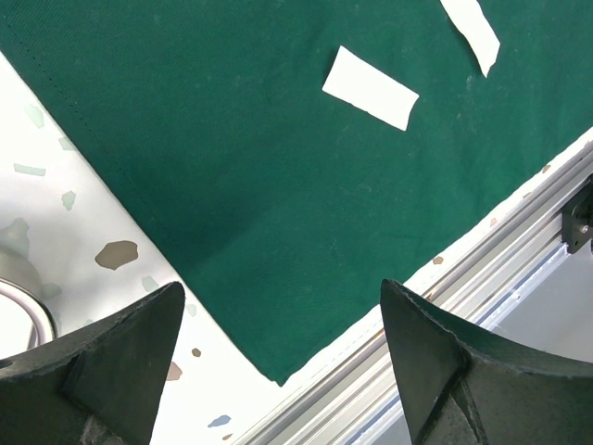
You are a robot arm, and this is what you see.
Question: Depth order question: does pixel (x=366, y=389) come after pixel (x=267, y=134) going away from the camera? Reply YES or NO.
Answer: YES

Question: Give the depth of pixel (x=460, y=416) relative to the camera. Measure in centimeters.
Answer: about 7.9 centimeters

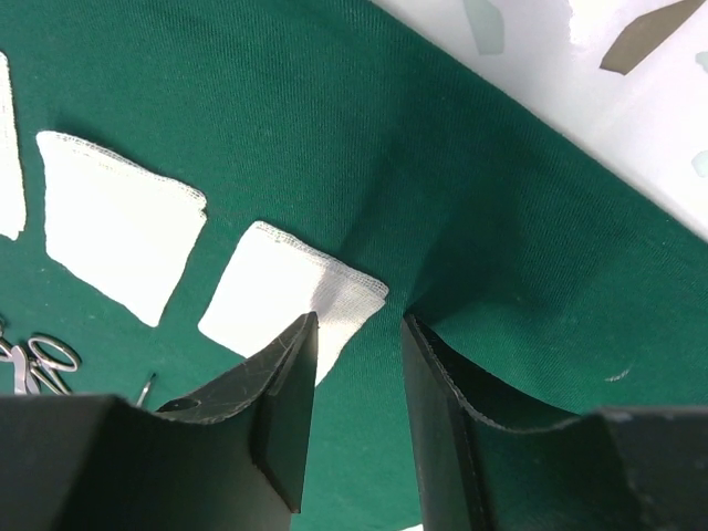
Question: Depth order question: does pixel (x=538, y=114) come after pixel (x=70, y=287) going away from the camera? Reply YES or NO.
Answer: NO

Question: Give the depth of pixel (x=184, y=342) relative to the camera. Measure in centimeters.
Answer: about 19.1 centimeters

